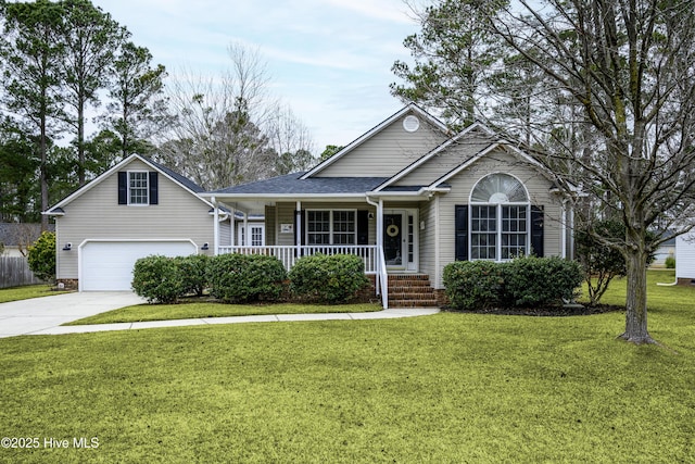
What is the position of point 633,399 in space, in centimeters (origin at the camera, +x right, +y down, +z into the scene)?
(299, 175, 498)

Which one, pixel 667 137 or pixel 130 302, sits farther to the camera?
pixel 130 302

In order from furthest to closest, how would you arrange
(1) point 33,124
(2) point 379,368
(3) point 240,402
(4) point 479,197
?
(1) point 33,124, (4) point 479,197, (2) point 379,368, (3) point 240,402

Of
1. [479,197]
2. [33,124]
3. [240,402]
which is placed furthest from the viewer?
[33,124]

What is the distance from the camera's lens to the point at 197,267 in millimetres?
13438

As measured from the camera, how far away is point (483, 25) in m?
6.98

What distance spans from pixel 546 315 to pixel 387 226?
585cm

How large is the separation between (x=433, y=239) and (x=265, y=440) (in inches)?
373

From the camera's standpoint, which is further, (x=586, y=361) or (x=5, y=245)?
(x=5, y=245)

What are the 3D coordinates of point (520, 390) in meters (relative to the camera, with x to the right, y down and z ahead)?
(1.90, 1.74, 5.23)

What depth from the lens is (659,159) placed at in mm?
7449

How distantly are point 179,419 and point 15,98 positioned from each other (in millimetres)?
29507

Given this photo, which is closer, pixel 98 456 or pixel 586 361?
pixel 98 456

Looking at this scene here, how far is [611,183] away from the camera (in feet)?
23.4

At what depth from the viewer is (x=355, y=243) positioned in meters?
15.3

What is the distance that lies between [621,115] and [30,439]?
27.1ft

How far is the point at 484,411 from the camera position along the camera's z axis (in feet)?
15.1

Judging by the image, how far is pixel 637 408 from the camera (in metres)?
4.72

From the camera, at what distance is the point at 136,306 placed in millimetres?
12352

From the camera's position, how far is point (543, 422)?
14.2 feet

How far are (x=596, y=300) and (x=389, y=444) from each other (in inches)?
405

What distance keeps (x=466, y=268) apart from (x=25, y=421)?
9.13m

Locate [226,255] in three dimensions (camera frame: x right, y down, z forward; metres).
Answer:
(-3.27, 0.65, 12.86)
